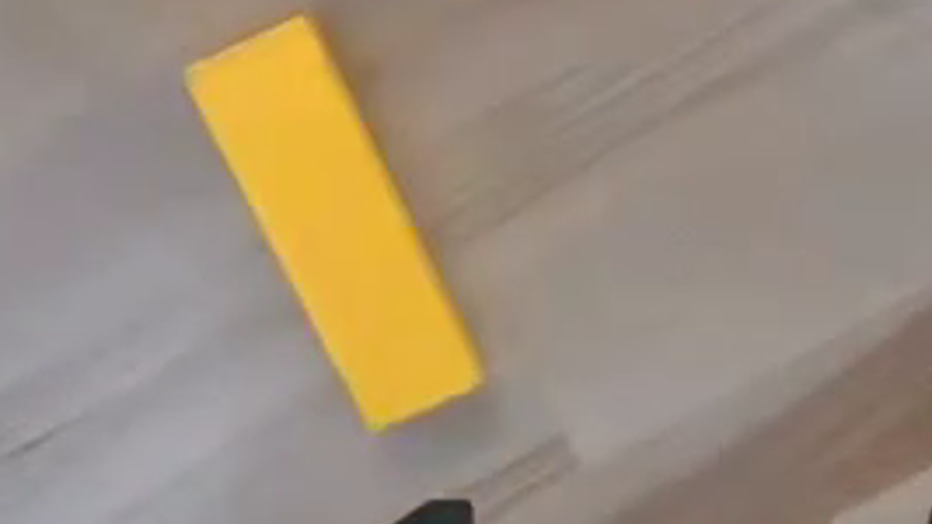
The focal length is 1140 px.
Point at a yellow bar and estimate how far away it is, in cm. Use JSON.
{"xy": [333, 221], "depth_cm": 24.9}
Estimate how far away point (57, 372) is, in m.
0.264
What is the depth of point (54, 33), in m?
0.244
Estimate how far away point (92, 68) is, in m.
0.246
